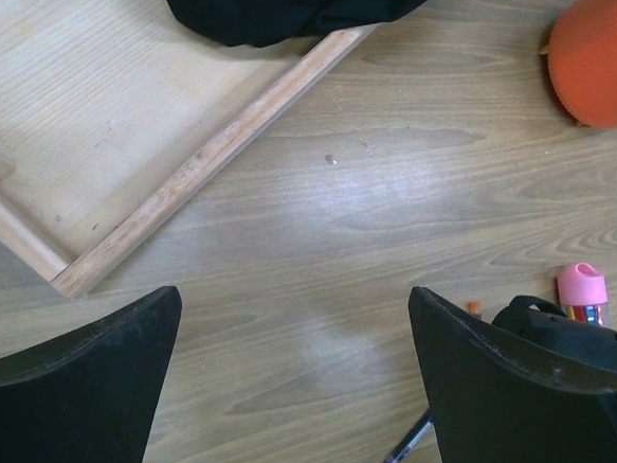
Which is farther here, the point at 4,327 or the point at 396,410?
the point at 396,410

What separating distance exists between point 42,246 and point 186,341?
0.414 feet

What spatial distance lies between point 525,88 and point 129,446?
49.2cm

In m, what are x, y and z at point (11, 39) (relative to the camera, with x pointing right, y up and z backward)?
(-0.213, 0.137, -0.299)

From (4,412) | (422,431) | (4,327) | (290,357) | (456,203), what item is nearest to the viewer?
(4,412)

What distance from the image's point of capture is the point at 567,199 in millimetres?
459

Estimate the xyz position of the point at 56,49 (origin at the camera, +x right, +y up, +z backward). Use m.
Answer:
(-0.186, 0.134, -0.307)

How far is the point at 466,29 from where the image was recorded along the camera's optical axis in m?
0.43

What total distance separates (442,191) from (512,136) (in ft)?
0.36

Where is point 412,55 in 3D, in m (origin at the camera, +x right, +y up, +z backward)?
(0.101, 0.171, -0.407)

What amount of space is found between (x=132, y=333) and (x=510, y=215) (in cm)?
41.7

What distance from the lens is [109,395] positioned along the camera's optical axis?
98 mm

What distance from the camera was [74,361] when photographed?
0.08 meters

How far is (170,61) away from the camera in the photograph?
0.33 meters

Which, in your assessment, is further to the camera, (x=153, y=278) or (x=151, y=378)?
(x=153, y=278)

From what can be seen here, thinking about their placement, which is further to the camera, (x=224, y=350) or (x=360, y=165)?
(x=360, y=165)

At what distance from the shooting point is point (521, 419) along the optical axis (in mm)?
71

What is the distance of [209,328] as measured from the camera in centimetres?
33.2

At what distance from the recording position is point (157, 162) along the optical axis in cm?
32.3

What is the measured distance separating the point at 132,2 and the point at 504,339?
35.8cm

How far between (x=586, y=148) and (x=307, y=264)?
1.188ft

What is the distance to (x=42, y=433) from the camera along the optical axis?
74 mm

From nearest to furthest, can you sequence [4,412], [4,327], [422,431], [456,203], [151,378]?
1. [4,412]
2. [151,378]
3. [4,327]
4. [422,431]
5. [456,203]
